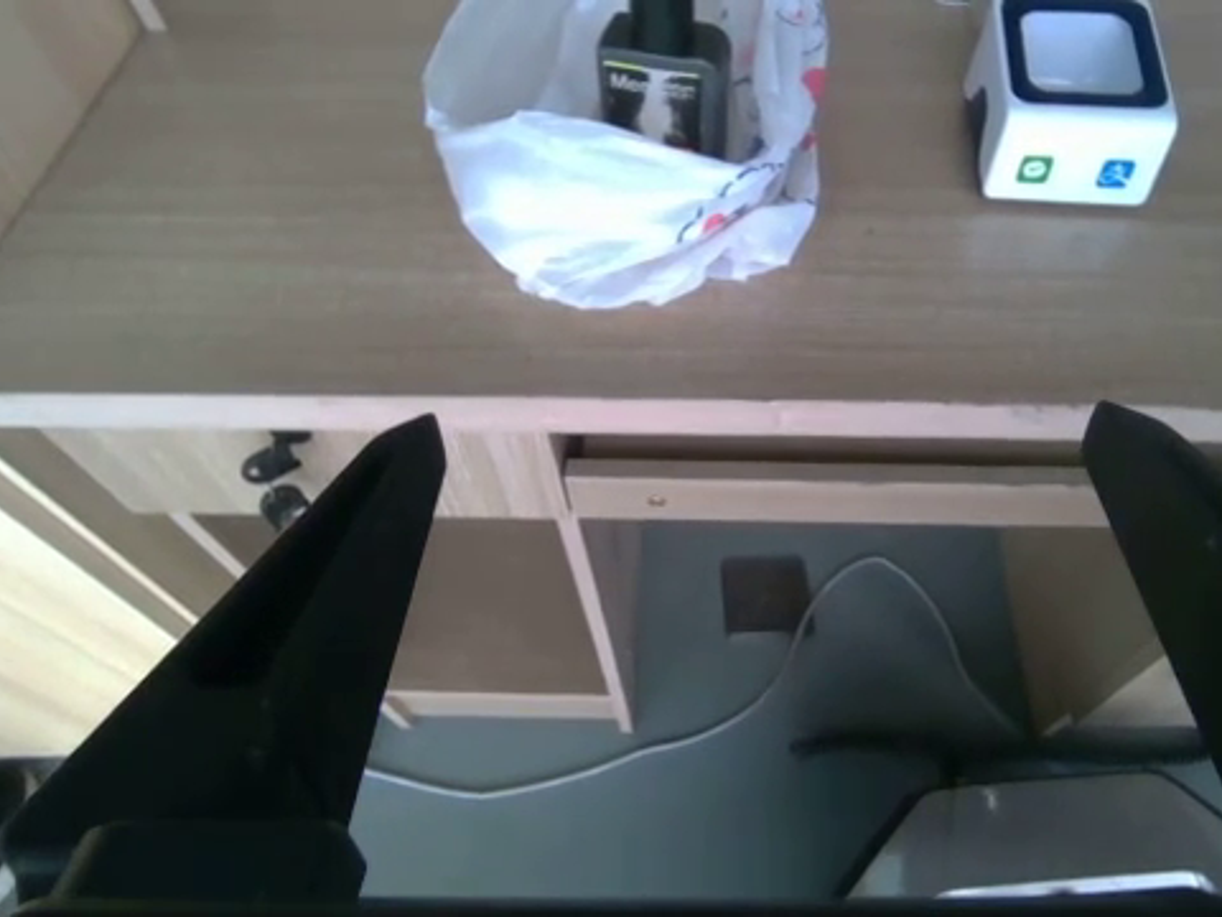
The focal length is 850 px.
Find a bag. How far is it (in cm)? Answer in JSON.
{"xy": [617, 217], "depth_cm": 39.9}
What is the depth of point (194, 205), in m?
0.488
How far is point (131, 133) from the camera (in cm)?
52.5
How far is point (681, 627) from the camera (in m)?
1.067
